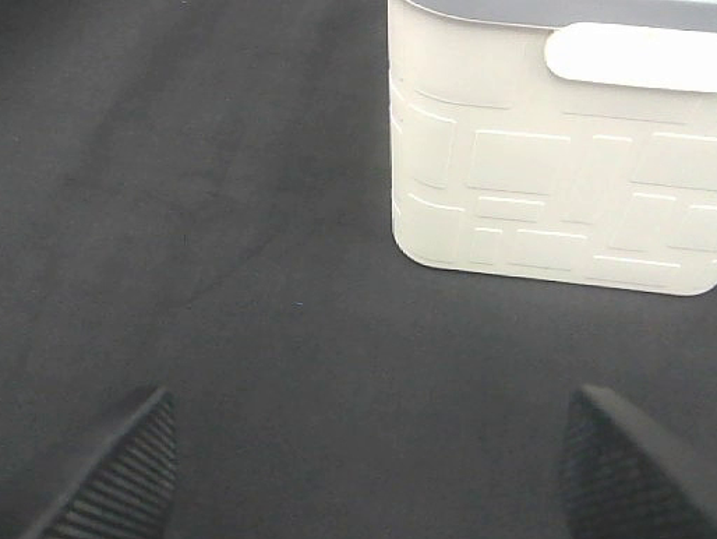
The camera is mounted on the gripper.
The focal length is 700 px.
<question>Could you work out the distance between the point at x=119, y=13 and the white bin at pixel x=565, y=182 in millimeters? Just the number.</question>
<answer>450</answer>
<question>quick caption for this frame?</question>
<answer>A cream-white plastic bin with a raised rectangle pattern sits on a dark surface, with two ribbed gripper fingers at the bottom edge.</answer>
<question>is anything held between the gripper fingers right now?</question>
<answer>No, nothing's held.</answer>
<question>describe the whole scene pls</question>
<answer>The view looks over a mostly bare, dark grey surface with a few faint creases and specks. A pale bin with rounded corners and a grey top edge stands at the upper right, cut off by the frame. Two dark, ribbed gripper fingers come in from the lower left and lower right, spread apart.</answer>
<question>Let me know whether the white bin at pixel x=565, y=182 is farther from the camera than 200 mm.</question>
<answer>yep</answer>
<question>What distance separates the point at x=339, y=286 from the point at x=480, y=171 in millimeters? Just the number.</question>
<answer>121</answer>
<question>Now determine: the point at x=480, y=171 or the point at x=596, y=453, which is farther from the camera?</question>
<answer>point at x=480, y=171</answer>
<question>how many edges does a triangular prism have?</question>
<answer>A triangular prism has nine edges.</answer>
